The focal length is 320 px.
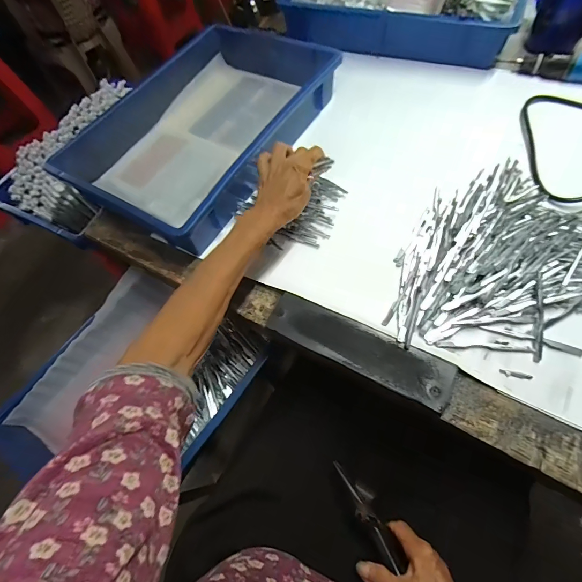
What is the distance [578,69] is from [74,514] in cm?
86.2

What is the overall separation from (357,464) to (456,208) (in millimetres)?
413

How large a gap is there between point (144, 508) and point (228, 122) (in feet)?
1.92

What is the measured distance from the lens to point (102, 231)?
0.50 metres

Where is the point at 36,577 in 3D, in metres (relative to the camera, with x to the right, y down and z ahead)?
(-0.113, 0.127, 0.143)

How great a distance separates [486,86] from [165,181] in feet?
1.93

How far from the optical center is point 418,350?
361 mm

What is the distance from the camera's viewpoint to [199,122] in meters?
0.59

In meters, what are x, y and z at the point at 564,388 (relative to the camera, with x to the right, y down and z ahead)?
(0.288, 0.103, 0.339)

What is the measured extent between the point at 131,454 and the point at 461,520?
1.526 ft

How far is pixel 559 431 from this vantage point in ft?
1.06

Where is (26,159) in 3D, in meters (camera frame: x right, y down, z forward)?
(-0.515, -0.255, 0.627)

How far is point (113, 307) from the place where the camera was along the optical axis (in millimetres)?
562

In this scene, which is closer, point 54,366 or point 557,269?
point 557,269

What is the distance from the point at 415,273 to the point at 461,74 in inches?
18.17

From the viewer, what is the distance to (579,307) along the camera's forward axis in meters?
0.37

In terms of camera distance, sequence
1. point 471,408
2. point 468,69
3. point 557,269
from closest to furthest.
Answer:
point 471,408 < point 557,269 < point 468,69

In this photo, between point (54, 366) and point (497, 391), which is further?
point (54, 366)

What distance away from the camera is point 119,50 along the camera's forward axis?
161.5 cm

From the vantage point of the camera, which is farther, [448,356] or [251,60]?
[251,60]

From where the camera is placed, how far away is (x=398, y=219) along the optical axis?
1.510ft

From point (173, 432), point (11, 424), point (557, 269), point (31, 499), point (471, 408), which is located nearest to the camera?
point (31, 499)

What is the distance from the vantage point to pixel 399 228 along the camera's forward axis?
452mm
